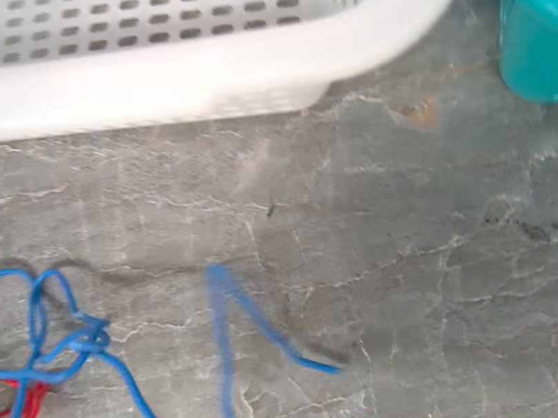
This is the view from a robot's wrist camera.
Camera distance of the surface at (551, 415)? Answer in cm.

17.3 centimeters

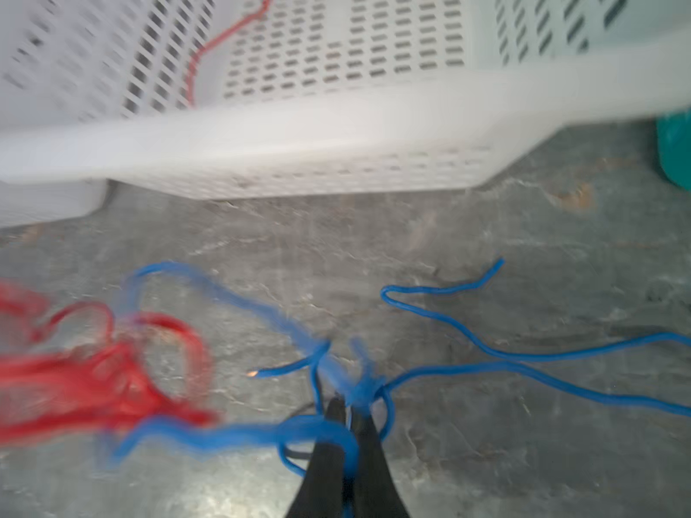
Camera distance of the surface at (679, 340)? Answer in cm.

12.3 centimeters

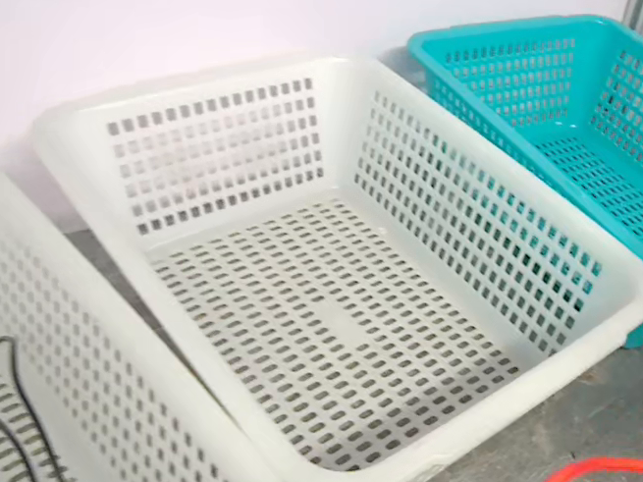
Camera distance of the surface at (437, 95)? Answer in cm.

59.5 centimeters

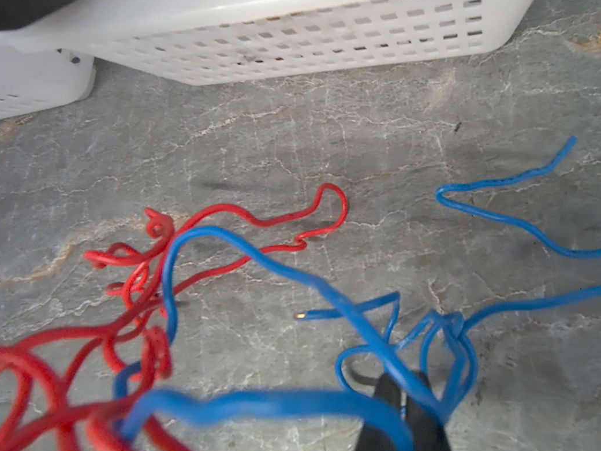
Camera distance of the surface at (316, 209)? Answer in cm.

20.5 centimeters

